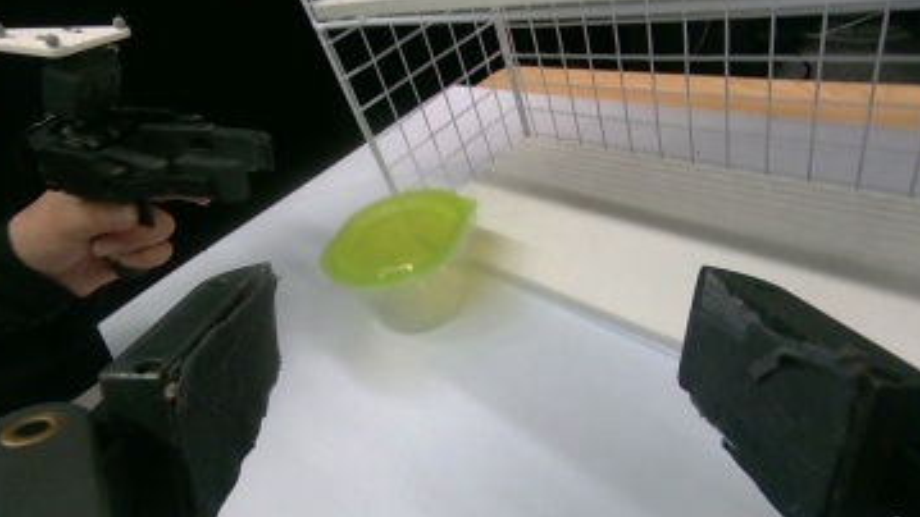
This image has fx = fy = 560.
Can I get the width of the container?
3.9 in
Of the container and the yellow-green lid, which is a longer way from the camera?
the yellow-green lid
